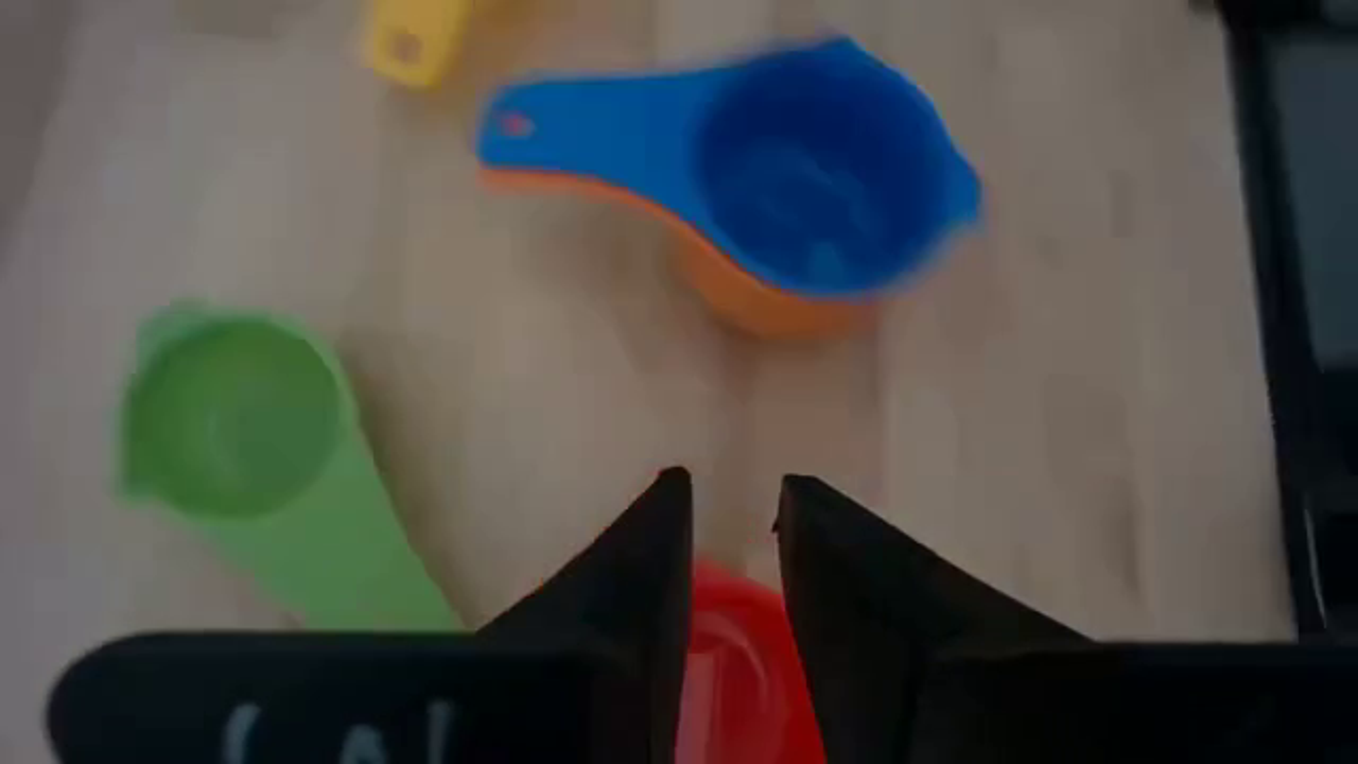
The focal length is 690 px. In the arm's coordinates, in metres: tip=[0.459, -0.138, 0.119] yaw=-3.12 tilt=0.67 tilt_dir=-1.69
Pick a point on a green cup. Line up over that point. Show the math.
Green cup: pixel (247, 455)
Spot straight below the gripper: (677, 563)
Offset right in the image ≈ -0.131 m
Offset up in the image ≈ 0.030 m
Image right, in the arm's axes = (cos(yaw), sin(yaw)) = (cos(-3.12), sin(-3.12)) = (-1.000, -0.022)
Image up, in the arm's axes = (-sin(yaw), cos(yaw)) = (0.022, -1.000)
Move = offset right × image right + offset up × image up = -0.131 × (-1.000, -0.022) + 0.030 × (0.022, -1.000) = (0.132, -0.027) m
New position = tip + move = (0.459, -0.138) + (0.132, -0.027) = (0.591, -0.165) m
Distance to move = √(0.132² + (-0.027)²) = 0.135 m
Lined up already (within 0.02 m)? 0.135 ≥ 0.02, so no
